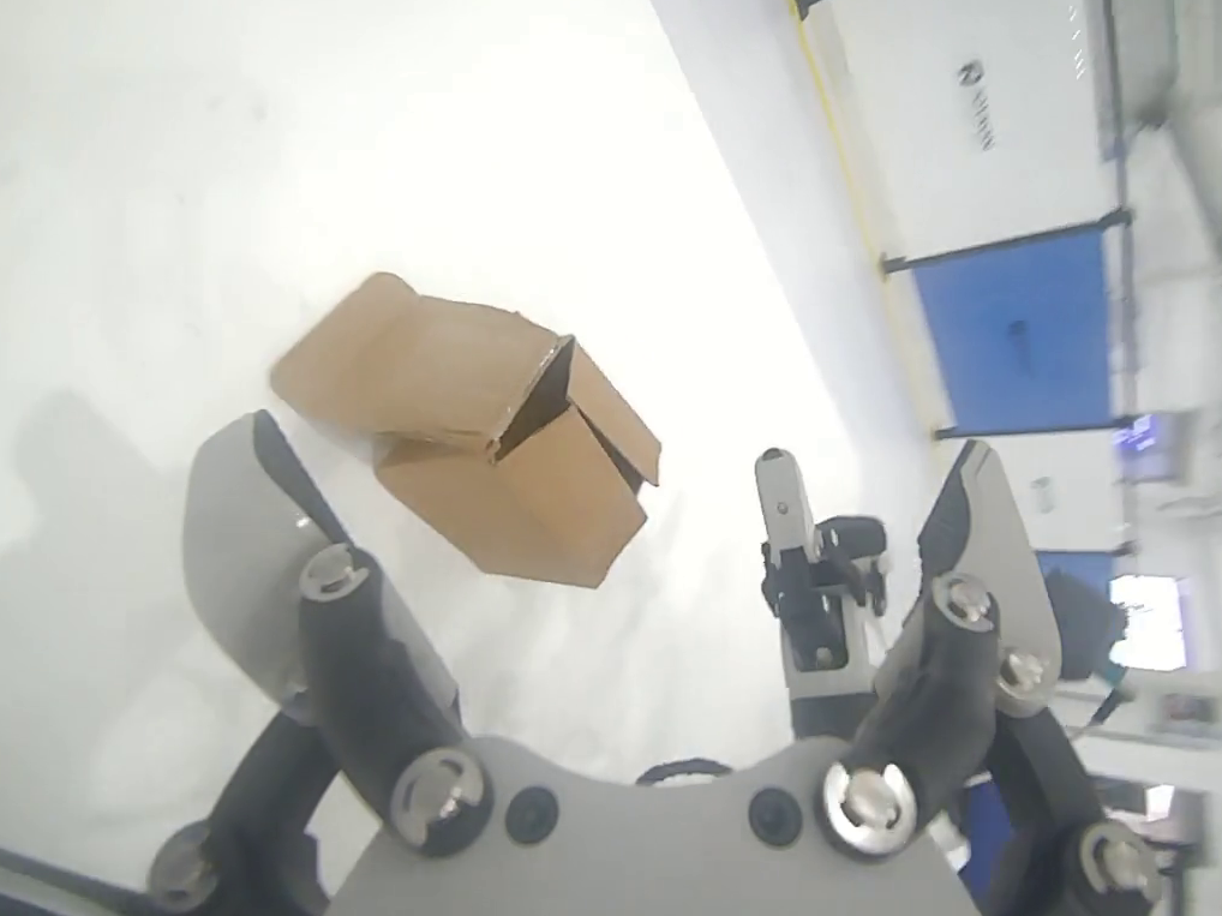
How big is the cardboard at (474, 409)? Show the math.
Real size ≈ 16.4 cm
Edges: (343, 299), (629, 539)
Size in pixels = √((629 - 343)² + (539 - 299)²) = 373 px
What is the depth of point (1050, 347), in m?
3.38
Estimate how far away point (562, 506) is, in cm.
23.6
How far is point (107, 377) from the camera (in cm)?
18.1
